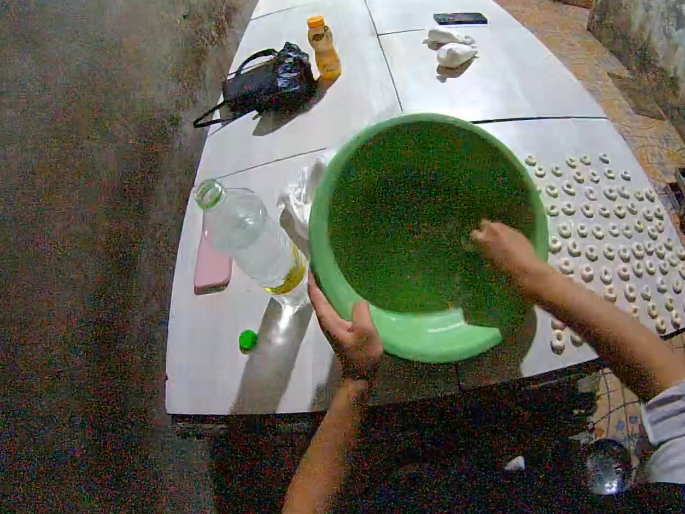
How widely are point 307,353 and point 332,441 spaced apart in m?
0.164

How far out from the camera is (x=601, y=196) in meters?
0.464

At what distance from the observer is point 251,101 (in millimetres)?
789

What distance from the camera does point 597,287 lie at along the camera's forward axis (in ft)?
1.324

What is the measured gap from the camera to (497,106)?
628mm

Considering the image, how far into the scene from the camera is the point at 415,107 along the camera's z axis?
660 mm

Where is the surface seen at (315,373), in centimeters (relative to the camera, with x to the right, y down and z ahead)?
(-4.1, 16.7, 46.7)

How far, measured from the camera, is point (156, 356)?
1.733 feet

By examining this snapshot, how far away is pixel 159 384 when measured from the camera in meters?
0.508

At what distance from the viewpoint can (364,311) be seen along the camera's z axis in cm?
34.5

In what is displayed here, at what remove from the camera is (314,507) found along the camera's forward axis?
0.323m

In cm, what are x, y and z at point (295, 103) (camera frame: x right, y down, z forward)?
(-12.0, -37.0, 74.8)

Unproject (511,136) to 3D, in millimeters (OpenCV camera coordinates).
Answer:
(327, -245, 575)
